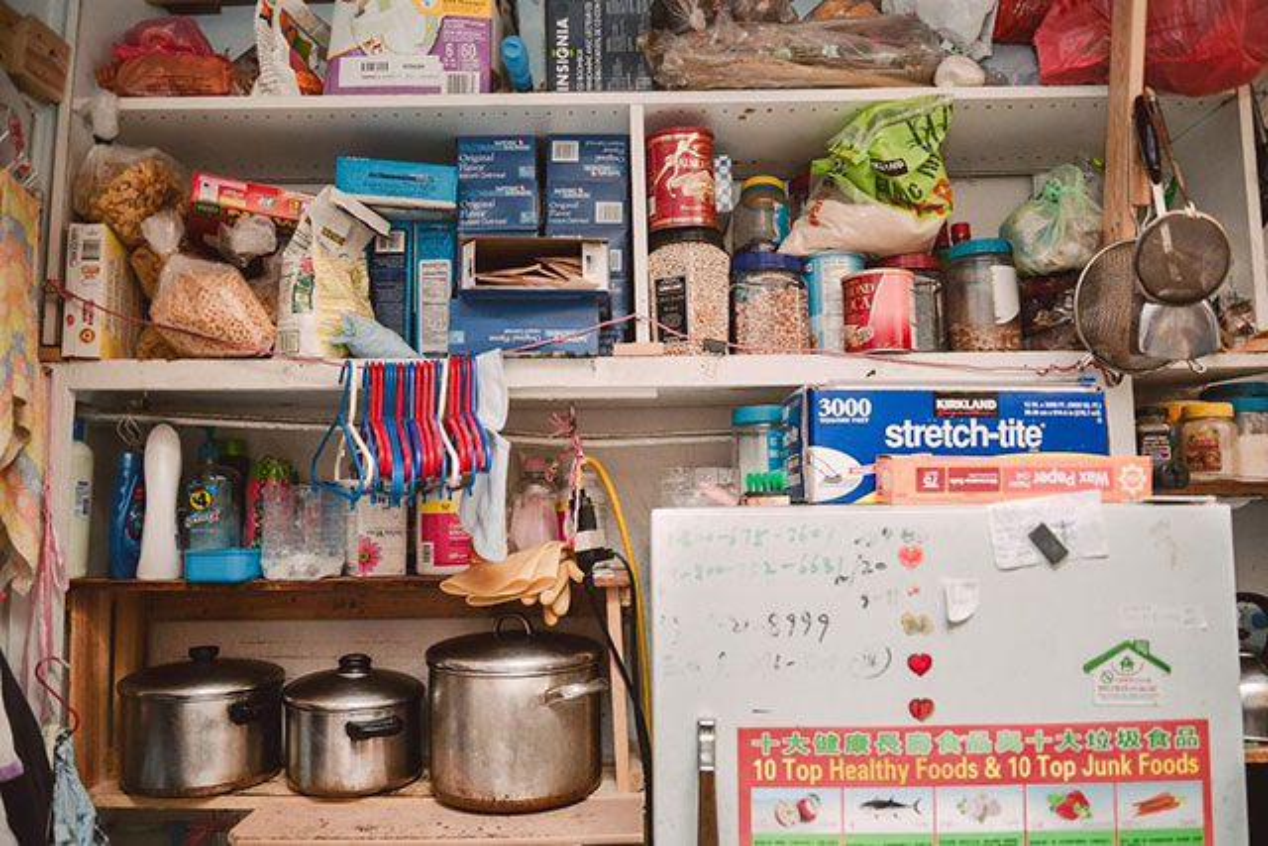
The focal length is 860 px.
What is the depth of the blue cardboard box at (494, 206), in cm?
165.2
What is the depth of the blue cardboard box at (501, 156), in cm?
167.7
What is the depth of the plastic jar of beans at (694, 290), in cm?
161.7
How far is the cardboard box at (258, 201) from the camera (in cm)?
161.3
